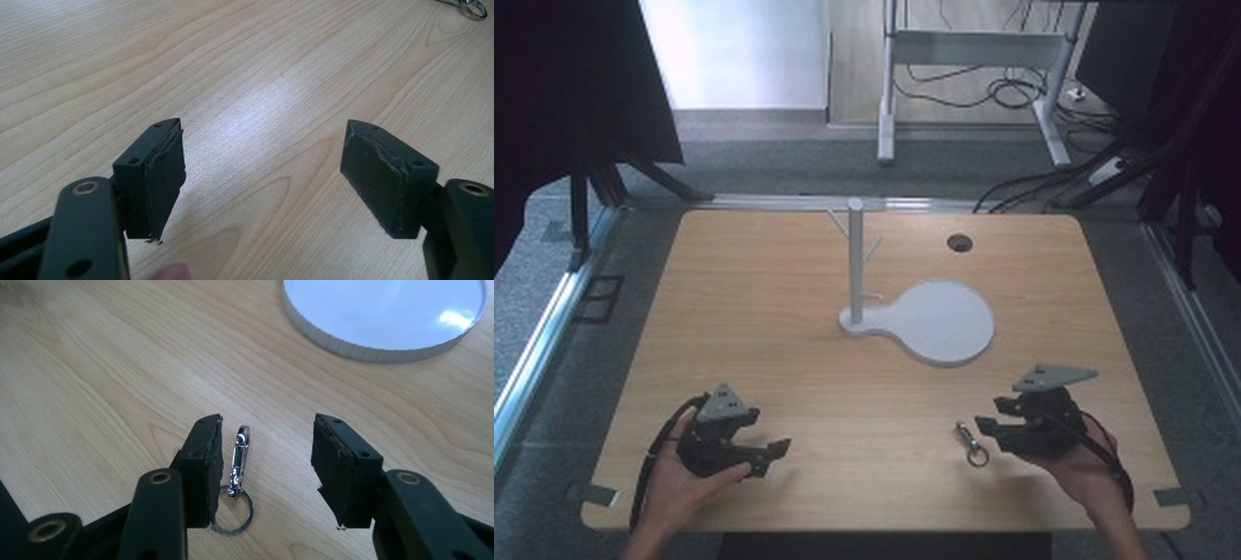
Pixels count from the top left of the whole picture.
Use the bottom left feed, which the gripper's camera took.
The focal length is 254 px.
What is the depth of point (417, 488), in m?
0.063
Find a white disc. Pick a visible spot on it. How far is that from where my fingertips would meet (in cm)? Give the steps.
Where the fingertips would meet: at (266, 434), depth ≈ 11.2 cm
White disc: at (383, 312), depth ≈ 20.7 cm
Forward = object depth - fingertip depth = 20.7 - 11.2 = 9.5 cm
Right of the fingertips ≈ 10.4 cm
Down from the fingertips ≈ -9.5 cm
Distance = sqrt(forward^2 + right^2 + down^2) = sqrt(9.5^2 + 10.4^2 + (-9.5)^2) = 17.0 cm
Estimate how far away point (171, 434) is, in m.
0.188
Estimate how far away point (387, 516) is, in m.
0.067
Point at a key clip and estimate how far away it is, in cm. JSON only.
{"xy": [235, 475], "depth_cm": 15.8}
